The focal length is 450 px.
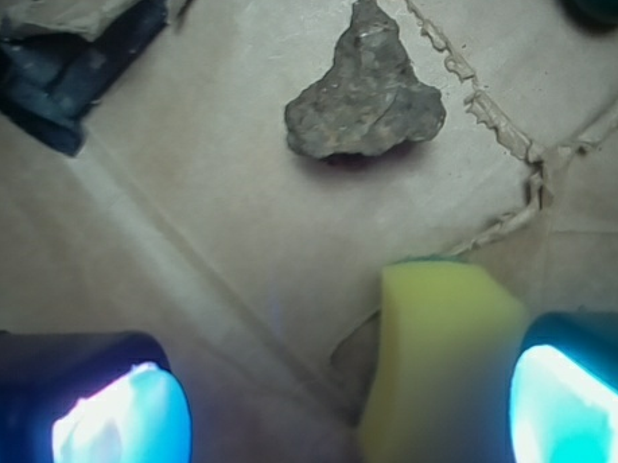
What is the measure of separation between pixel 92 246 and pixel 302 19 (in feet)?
0.289

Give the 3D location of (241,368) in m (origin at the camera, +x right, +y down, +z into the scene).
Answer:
(-0.020, 0.040, 0.132)

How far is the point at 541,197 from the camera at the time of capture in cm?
11.4

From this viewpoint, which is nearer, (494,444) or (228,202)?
(494,444)

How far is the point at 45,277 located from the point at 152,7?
0.257 feet

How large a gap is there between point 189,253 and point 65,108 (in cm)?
5.7

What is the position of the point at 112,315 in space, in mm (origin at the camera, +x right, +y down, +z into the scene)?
(-54, 23, 123)

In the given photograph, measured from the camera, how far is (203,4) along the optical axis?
12.3cm

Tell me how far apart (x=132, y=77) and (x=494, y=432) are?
0.429 feet

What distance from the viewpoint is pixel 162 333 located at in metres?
0.129

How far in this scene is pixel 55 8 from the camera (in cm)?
12.6

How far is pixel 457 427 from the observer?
9.1 cm

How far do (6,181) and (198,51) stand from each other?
64 millimetres

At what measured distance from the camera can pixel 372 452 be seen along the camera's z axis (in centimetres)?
9.8

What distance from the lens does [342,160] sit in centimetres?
12.3

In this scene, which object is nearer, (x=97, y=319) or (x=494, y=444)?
(x=494, y=444)

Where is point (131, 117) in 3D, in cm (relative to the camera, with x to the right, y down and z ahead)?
(-5.3, -3.3, 13.0)

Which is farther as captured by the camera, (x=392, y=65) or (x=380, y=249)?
(x=380, y=249)

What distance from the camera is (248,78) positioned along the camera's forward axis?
0.406ft

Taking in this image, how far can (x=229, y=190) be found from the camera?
0.420 feet

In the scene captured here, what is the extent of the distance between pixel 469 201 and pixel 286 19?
0.072 meters
